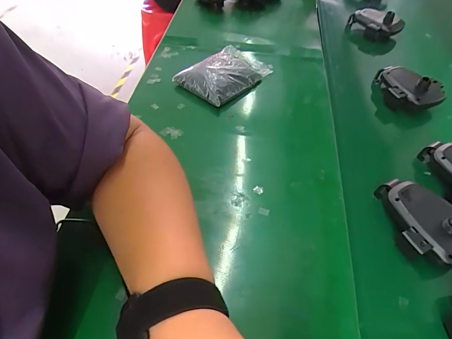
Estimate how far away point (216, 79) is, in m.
0.498
